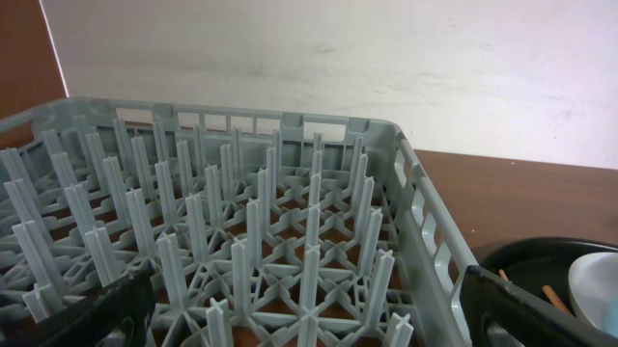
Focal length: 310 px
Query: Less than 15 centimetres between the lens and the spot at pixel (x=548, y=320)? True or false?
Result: True.
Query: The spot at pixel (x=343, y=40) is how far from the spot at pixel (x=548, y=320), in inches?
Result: 22
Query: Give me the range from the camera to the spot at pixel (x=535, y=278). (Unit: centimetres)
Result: 33
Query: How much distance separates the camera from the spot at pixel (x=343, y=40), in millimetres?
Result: 543
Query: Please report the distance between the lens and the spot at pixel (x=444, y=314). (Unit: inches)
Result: 9
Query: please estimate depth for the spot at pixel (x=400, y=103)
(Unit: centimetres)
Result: 59
